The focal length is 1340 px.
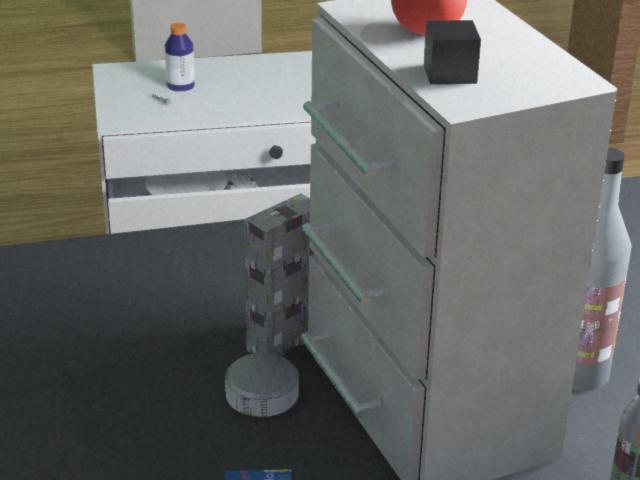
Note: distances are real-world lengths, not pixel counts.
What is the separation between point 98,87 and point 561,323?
61.11 inches

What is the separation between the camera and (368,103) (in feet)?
4.319

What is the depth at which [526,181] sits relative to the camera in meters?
1.260

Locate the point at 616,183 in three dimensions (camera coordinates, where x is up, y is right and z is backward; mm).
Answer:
(62, 325, -1470)

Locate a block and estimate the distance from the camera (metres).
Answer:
(452, 52), 1.238 metres

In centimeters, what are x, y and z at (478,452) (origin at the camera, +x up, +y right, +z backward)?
(-22.7, 16.9, -143.1)

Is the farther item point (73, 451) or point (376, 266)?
point (73, 451)

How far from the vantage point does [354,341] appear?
1488 mm

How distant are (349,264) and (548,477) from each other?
0.320 m

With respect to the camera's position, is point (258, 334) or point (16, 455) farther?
point (258, 334)

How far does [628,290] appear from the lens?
5.818 ft

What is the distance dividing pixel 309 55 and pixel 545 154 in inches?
64.90

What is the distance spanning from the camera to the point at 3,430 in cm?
152.0

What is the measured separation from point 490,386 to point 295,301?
0.318 m

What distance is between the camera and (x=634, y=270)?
71.40 inches

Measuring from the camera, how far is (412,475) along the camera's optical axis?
56.13 inches

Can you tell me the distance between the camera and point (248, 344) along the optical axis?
1.642m

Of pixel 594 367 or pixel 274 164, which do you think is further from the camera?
pixel 274 164
